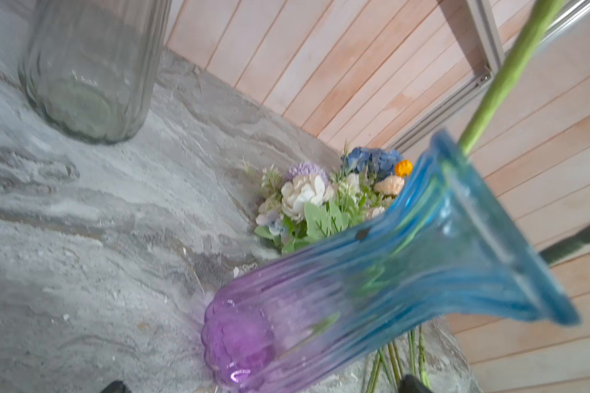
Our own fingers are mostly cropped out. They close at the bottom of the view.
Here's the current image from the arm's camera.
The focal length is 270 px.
Query: How far ahead along the tool axis is the blue vase from the TCP? In metres, please.
Result: 0.044
Query: wrist camera vertical offset from the gripper's centerline to the blue vase
In metres, please. Count down as positive.
Result: -0.024
Query: How far across, left or right, is the blue vase from the jaws? In metres, please. Use signs: + is right.
Result: 0.082
